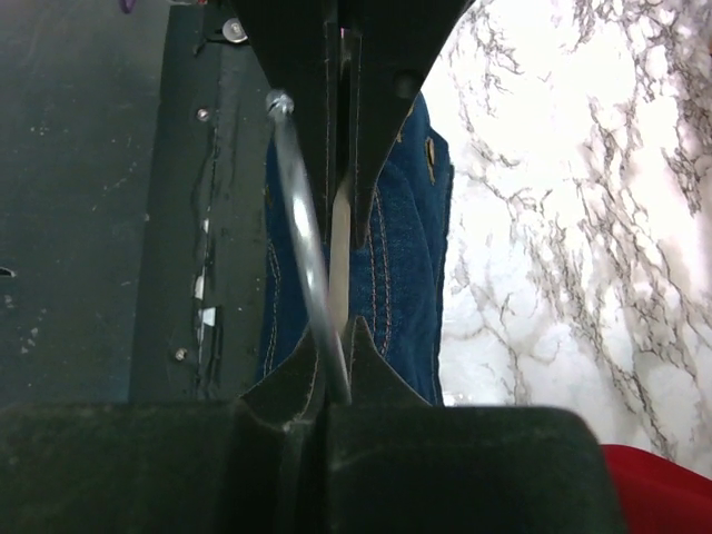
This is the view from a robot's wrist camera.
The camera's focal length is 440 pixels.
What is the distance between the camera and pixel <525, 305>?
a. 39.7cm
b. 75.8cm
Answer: a. 39.7cm
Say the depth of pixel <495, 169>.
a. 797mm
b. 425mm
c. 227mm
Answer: b. 425mm
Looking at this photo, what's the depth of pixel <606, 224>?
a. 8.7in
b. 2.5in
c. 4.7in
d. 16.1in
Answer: d. 16.1in
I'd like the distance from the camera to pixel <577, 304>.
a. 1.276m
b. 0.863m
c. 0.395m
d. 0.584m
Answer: c. 0.395m
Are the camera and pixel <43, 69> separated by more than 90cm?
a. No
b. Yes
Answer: a. No
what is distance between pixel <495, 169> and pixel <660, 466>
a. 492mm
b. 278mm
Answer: b. 278mm
